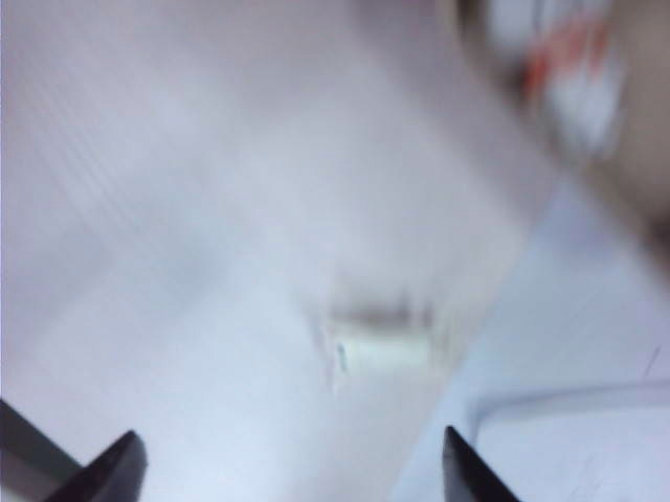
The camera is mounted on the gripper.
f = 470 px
In this image, the depth of point (383, 136) is roughly 20.5cm.
The distance between the lens and point (18, 272) is 20.3cm.
The estimated depth of point (238, 259) from the camera is 20.7cm.
The straight-line distance between point (406, 282) and point (70, 446) is 16.7cm.
Looking through the camera, point (406, 282) is about 21.3cm away.
